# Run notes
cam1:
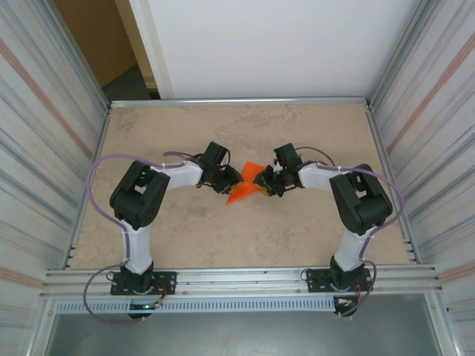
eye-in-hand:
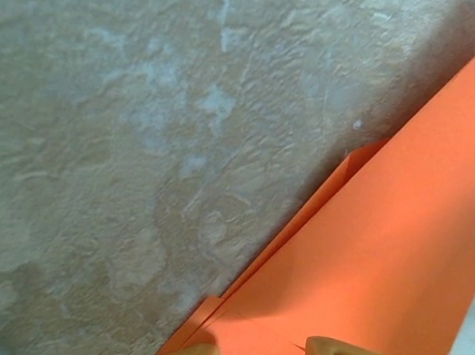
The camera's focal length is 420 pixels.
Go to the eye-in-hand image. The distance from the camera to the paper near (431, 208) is 12.0 centimetres.
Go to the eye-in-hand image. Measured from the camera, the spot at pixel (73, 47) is 5.0 centimetres away.
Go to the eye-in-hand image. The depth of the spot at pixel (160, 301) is 7.5 centimetres.
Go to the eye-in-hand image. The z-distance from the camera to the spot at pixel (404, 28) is 8.3 centimetres.
